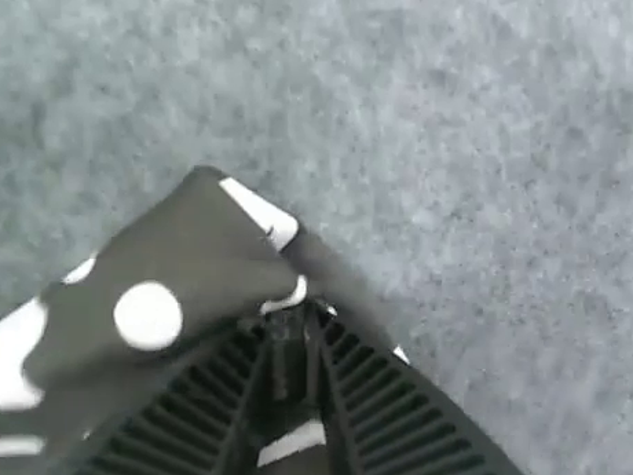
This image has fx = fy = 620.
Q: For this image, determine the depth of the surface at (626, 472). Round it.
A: about 15 centimetres
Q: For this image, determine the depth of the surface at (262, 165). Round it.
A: about 13 centimetres
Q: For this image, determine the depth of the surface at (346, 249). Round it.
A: about 13 centimetres
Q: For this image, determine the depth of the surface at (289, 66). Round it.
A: about 12 centimetres
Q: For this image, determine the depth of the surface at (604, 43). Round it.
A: about 13 centimetres
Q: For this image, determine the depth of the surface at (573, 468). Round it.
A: about 15 centimetres
